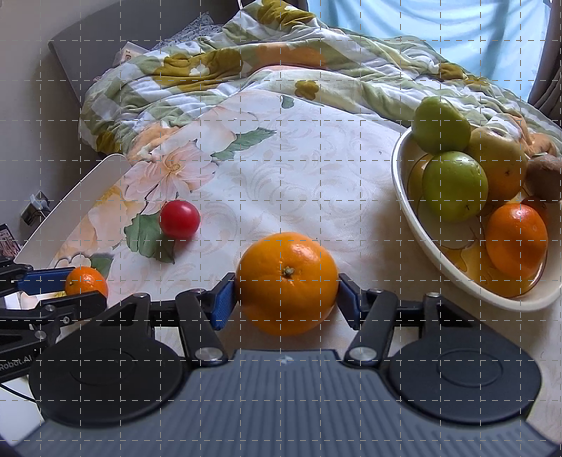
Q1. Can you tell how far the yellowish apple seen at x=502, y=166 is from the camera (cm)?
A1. 14 cm

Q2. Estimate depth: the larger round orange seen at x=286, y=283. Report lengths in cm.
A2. 11 cm

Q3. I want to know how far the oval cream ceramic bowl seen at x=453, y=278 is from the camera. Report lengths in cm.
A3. 13 cm

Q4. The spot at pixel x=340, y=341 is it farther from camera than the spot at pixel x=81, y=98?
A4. no

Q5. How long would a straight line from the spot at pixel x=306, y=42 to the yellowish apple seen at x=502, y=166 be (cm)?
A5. 73 cm

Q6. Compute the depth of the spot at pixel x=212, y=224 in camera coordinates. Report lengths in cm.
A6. 20 cm

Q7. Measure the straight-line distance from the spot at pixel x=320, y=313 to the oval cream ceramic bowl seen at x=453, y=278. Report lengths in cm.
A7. 8 cm

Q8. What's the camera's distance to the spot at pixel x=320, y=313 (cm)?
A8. 11 cm

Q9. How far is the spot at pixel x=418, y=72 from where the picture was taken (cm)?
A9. 71 cm

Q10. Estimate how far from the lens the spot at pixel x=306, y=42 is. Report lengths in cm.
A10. 67 cm

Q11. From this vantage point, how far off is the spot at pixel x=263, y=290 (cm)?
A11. 11 cm

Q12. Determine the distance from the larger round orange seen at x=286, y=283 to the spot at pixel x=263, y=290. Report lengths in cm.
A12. 1 cm

